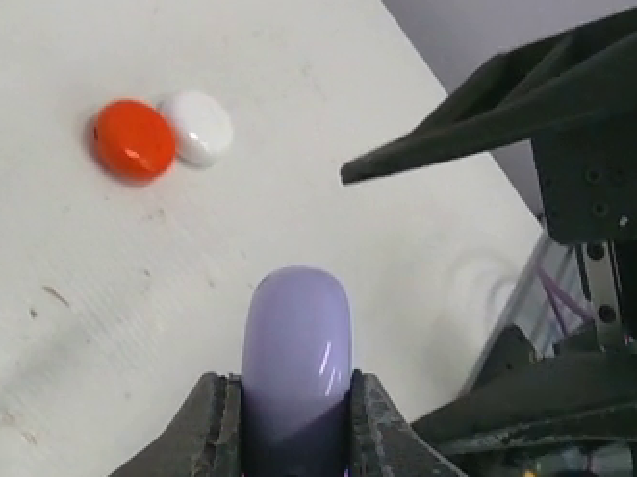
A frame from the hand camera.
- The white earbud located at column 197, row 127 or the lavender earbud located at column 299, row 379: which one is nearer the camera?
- the lavender earbud
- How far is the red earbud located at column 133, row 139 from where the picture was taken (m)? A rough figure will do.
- 0.42 m
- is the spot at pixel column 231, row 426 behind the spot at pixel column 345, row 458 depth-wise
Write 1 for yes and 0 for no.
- 0
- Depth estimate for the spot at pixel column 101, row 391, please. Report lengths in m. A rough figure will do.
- 0.36 m
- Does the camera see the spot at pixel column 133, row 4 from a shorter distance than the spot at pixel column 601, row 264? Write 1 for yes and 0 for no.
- 0
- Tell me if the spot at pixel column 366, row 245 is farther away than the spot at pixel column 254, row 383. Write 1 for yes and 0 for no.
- 1
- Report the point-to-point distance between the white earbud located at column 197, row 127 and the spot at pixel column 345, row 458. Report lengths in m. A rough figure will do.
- 0.35 m
